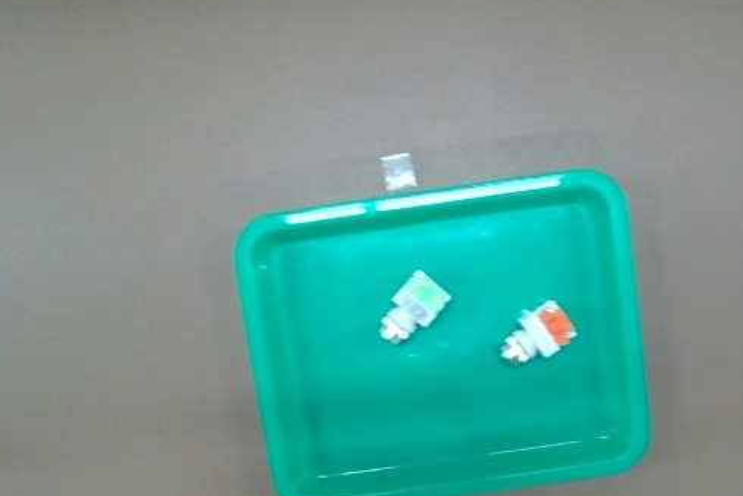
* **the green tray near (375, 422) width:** 0.330 m
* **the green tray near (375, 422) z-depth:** 0.535 m
